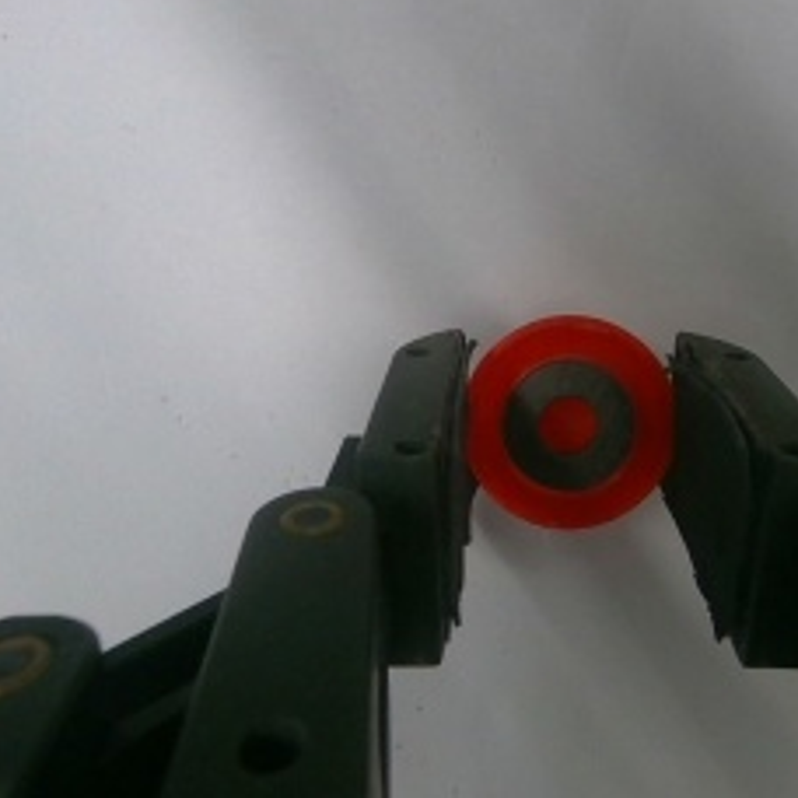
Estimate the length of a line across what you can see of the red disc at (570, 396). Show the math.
Actual size: about 2.6 cm
Endpoints: (570, 316), (570, 526)
Apparent size = 526 - 316 = 210 px
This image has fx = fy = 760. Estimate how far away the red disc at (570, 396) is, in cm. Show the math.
Depth = focal length * actual size / apparent size = 760 * 2.6 / 210 = 9.4 cm
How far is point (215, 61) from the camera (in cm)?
12.5
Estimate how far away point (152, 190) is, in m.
0.123
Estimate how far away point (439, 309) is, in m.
0.122
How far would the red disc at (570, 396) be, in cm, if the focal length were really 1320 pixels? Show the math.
Depth = focal length * actual size / apparent size = 1320 * 2.6 / 210 = 16.3 cm
